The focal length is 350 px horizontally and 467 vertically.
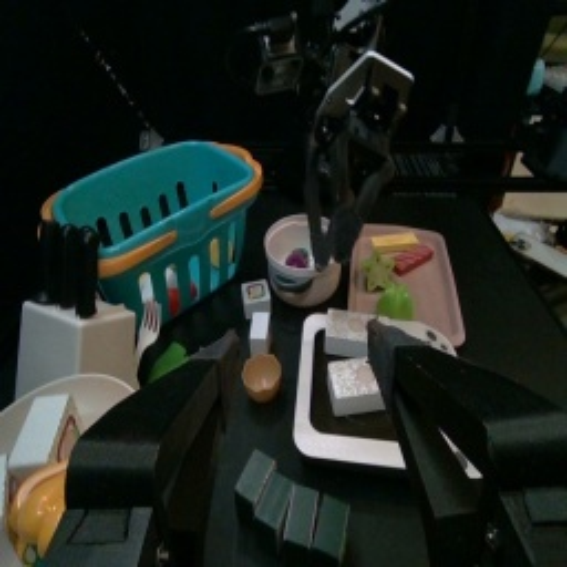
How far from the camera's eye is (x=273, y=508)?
267mm

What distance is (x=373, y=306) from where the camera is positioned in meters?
0.46

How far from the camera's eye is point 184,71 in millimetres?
763

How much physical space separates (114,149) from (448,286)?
0.66 metres

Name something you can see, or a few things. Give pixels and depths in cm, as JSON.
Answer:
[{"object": "bowl", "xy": [295, 246], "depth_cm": 52.3}, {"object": "knife block", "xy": [52, 335], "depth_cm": 27.9}]

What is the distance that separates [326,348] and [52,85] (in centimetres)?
52.9

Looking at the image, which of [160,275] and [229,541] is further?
[160,275]

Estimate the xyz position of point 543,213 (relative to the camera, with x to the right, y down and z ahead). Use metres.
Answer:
(0.685, -0.144, 0.908)

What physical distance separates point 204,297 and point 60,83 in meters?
0.37

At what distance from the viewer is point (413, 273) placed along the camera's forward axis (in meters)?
0.50

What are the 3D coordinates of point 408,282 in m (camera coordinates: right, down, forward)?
(0.174, -0.004, 0.488)

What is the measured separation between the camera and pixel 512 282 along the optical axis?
488 mm

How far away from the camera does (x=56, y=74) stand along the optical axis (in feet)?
1.80

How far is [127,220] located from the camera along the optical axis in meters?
0.51

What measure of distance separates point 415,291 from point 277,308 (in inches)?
7.48

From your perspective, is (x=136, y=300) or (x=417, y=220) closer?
(x=136, y=300)

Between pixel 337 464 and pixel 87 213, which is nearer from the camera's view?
pixel 337 464

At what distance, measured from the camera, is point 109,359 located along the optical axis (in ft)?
0.97
